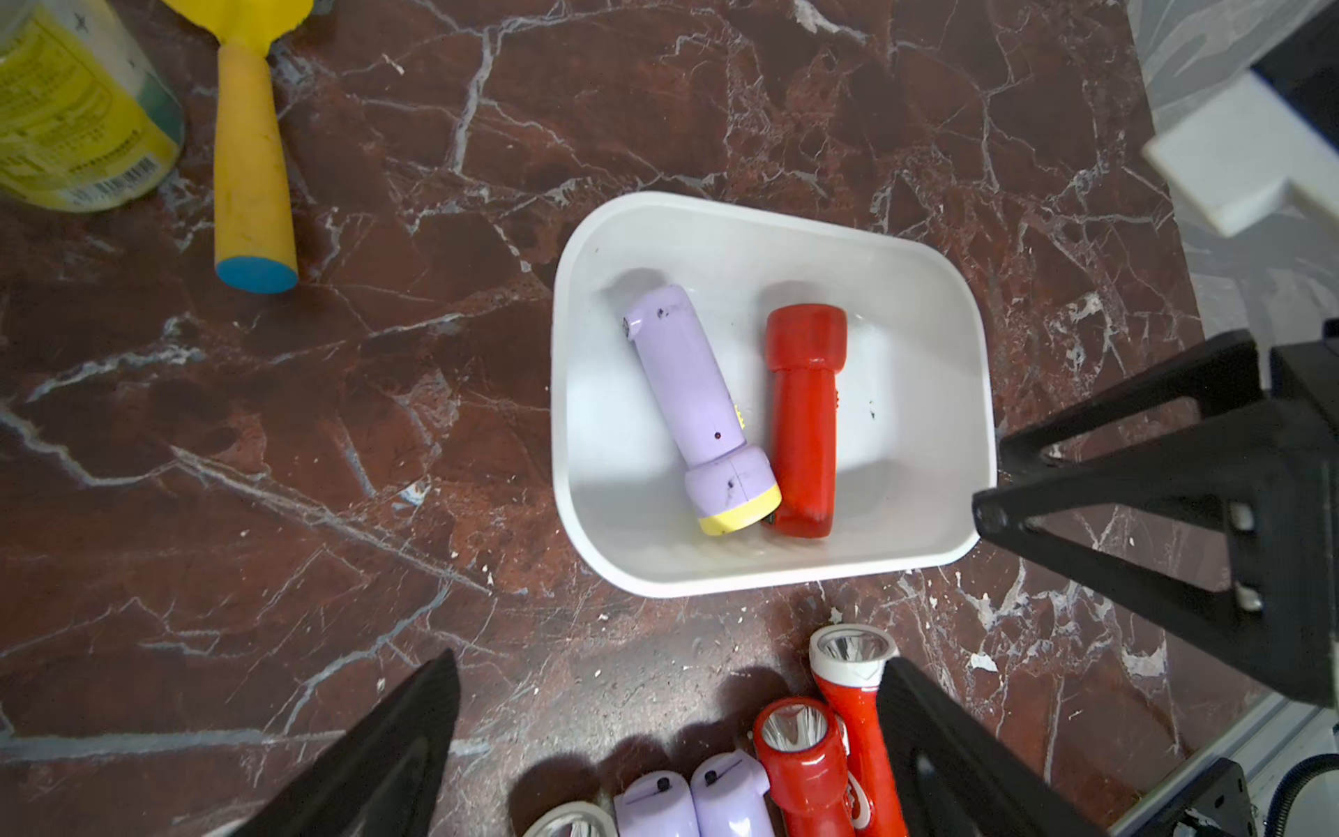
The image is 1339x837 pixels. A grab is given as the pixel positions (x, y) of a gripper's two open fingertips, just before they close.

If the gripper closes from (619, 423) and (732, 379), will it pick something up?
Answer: Yes

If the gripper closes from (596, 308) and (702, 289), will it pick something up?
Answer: No

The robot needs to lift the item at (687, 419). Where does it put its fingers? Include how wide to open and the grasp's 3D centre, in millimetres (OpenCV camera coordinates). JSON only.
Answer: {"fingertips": [[628, 436], [743, 395]], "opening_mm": 73, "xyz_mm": [12, -1, 260]}

